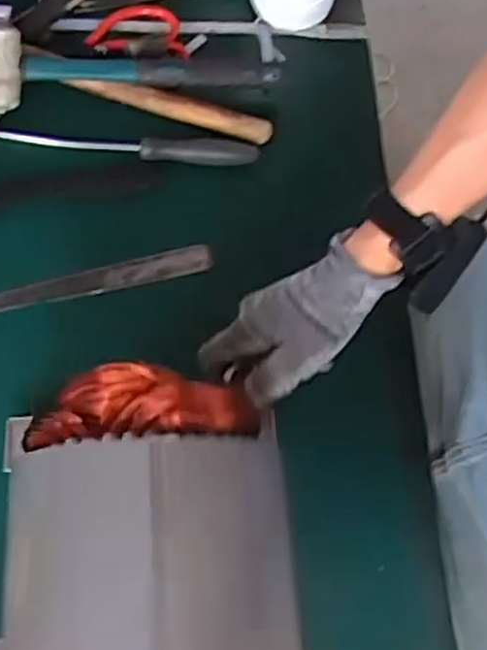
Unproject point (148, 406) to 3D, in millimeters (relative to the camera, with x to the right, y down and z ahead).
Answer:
(-50, 41, 380)

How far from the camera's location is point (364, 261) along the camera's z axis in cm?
46.6

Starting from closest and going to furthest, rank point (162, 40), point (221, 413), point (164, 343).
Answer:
point (221, 413)
point (164, 343)
point (162, 40)

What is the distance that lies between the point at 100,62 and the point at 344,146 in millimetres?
229

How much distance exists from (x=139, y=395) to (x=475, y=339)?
0.281 metres

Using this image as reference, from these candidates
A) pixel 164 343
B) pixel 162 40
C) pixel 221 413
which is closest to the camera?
pixel 221 413

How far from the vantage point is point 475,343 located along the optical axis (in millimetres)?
551

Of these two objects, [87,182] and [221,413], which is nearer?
[221,413]

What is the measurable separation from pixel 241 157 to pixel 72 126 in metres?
0.153

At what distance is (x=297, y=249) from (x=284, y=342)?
160mm

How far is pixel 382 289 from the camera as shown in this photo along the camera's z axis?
468mm

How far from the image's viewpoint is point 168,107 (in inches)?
24.28

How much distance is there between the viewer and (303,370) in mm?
486

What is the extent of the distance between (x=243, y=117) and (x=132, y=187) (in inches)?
4.59

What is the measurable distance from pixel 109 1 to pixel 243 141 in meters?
0.197

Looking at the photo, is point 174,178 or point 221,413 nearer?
point 221,413

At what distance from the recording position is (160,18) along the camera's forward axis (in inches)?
25.89

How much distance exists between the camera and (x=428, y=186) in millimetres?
440

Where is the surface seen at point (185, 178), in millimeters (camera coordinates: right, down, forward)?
(-51, -128, 614)

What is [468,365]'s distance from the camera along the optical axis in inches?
22.02

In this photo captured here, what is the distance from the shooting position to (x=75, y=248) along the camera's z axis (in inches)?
24.03

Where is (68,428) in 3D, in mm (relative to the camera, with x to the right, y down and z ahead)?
(-95, 55, 393)
